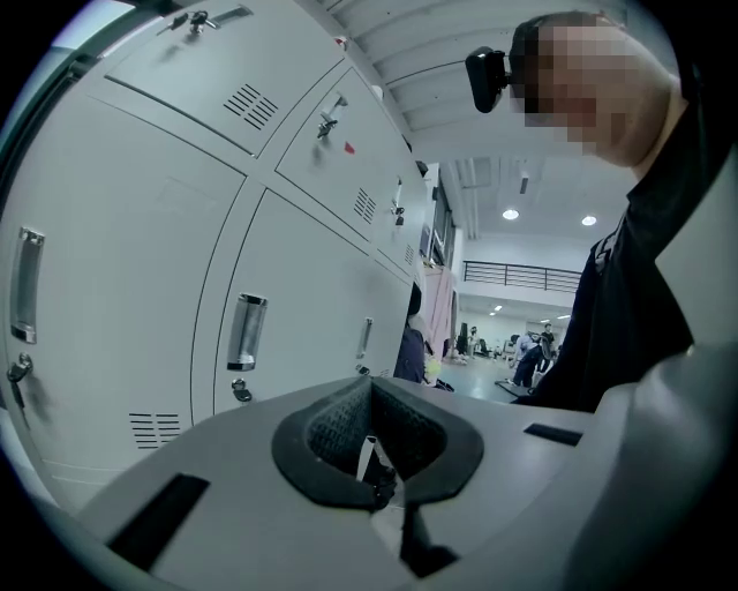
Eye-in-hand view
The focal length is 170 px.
[INFO] estimated depth of the spot at <248, 227> (cm): 19.3
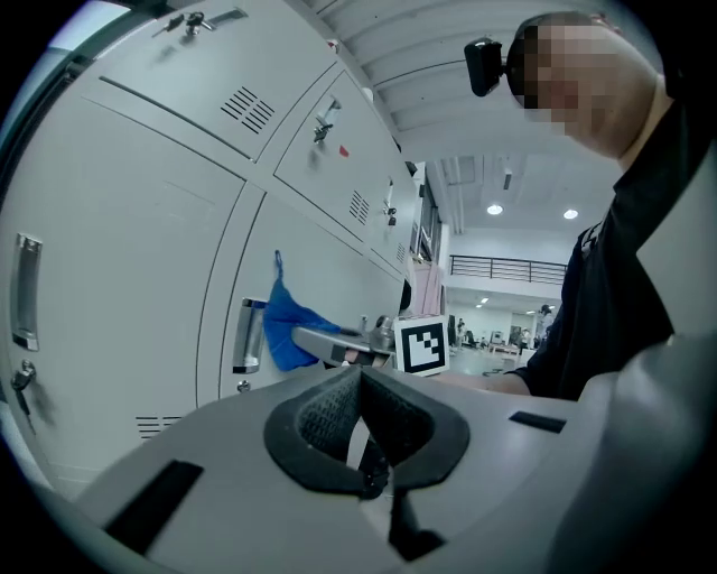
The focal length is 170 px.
[INFO] estimated depth of the spot at <513, 260> (cm): 416.8
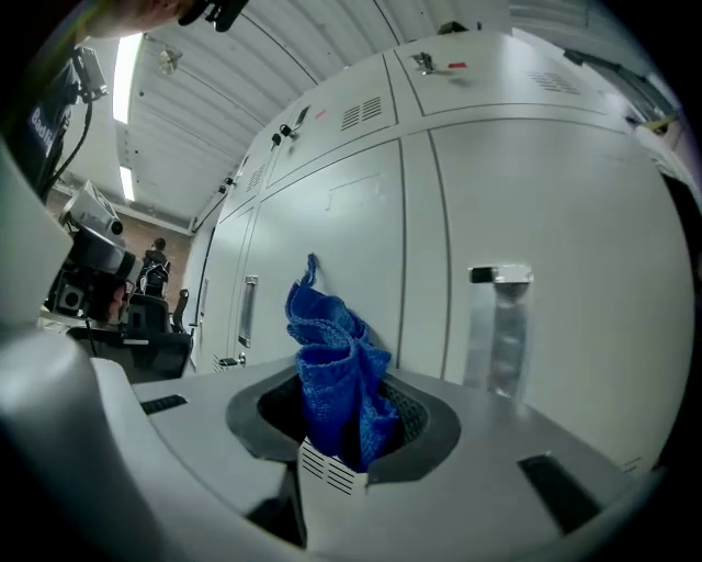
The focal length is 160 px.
[INFO] estimated depth of the spot at <205, 244> (cm): 297.0
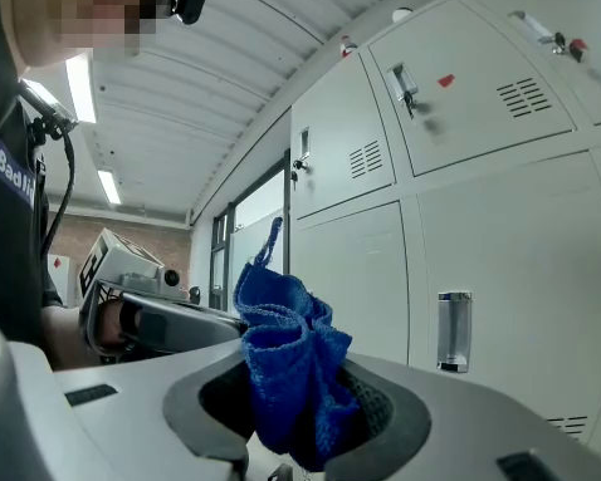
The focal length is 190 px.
[INFO] estimated depth of the spot at <438, 123> (cm): 23.8
